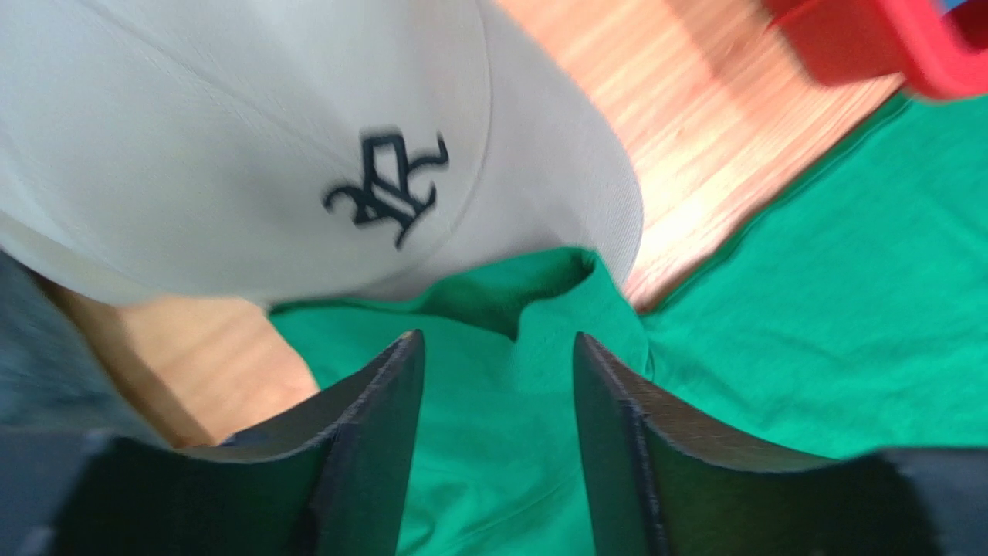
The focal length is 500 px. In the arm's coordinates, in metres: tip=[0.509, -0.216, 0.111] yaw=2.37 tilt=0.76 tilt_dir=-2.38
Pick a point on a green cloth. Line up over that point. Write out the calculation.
Green cloth: at (818, 337)
Where the gripper would land: (493, 308)
Gap right in the picture ≈ 0.169 m
Gap up in the picture ≈ -0.019 m
Picture right, in the arm's axes = (cos(yaw), sin(yaw)) = (cos(2.37), sin(2.37)) = (-0.717, 0.697)
Picture up, in the arm's axes = (-sin(yaw), cos(yaw)) = (-0.697, -0.717)
Move = gap right × picture right + gap up × picture up = 0.169 × (-0.717, 0.697) + (-0.019) × (-0.697, -0.717) = (-0.108, 0.131) m
Target = tip + move = (0.509, -0.216) + (-0.108, 0.131) = (0.401, -0.085) m
Length of the move = √((-0.108)² + 0.131²) = 0.170 m
Already lined up (within 0.02 m)? 0.170 ≥ 0.02, so no
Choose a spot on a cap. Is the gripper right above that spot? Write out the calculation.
Cap: at (268, 151)
Where the gripper would land: (493, 308)
Gap right in the picture ≈ -0.065 m
Gap up in the picture ≈ 0.055 m
Picture right, in the arm's axes = (cos(yaw), sin(yaw)) = (cos(2.37), sin(2.37)) = (-0.717, 0.697)
Picture up, in the arm's axes = (-sin(yaw), cos(yaw)) = (-0.697, -0.717)
Move = gap right × picture right + gap up × picture up = -0.065 × (-0.717, 0.697) + 0.055 × (-0.697, -0.717) = (0.008, -0.085) m
Target = tip + move = (0.509, -0.216) + (0.008, -0.085) = (0.517, -0.301) m
Length of the move = √(0.008² + (-0.085)²) = 0.085 m
Lined up (within 0.02 m)? 0.085 ≥ 0.02, so no
